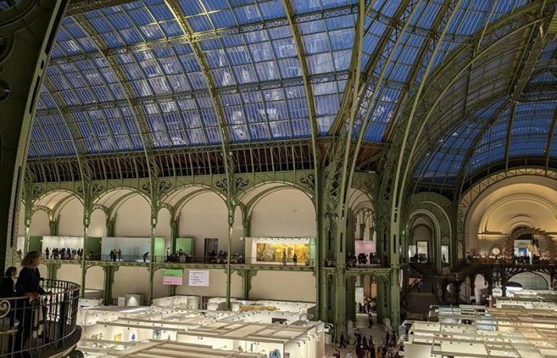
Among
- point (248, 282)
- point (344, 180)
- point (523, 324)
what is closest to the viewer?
point (523, 324)

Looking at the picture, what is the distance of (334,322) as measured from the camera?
38.2 meters

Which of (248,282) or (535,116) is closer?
(248,282)

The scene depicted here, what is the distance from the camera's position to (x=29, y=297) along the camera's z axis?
7566 mm

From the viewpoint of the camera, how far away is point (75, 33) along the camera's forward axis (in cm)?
3716

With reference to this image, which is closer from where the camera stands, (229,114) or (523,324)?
(523,324)

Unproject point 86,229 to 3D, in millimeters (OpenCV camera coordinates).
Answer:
(-18541, 4875, 49094)

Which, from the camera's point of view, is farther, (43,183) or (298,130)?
(43,183)

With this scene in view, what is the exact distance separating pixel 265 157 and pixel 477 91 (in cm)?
2070

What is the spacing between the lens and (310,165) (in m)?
42.2

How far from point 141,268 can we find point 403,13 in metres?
33.9

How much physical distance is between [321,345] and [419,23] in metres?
21.2

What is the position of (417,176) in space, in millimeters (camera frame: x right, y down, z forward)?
(16484, -331, 60406)

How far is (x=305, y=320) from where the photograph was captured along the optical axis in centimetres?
3200

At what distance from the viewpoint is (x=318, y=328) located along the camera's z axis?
28.0 metres

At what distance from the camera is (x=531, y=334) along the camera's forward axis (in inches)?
945

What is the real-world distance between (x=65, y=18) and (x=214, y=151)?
1530cm

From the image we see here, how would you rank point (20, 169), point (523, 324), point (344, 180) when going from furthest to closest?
point (344, 180) > point (523, 324) > point (20, 169)

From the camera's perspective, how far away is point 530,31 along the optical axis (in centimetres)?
3719

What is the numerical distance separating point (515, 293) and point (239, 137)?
1213 inches

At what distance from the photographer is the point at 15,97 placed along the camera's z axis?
787 cm

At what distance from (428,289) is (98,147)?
39.4 metres

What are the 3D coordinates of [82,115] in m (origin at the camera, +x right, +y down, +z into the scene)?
(-17.52, -5.65, 45.44)
